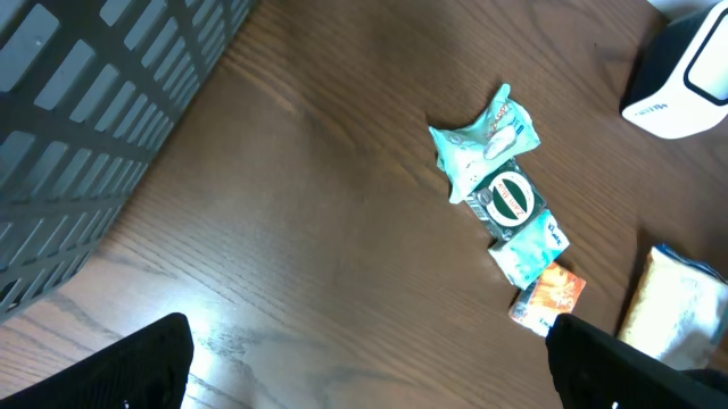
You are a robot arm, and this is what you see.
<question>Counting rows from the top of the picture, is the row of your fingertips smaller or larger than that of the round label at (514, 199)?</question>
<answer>larger</answer>
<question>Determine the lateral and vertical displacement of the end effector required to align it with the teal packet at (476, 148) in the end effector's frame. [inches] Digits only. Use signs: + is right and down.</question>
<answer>(4.1, 1.4)</answer>
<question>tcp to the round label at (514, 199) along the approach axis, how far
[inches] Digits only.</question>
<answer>10.7</answer>
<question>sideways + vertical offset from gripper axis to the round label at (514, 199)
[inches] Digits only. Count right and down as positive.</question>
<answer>(5.9, 3.5)</answer>
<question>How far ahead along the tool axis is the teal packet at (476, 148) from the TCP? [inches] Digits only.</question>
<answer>10.8</answer>
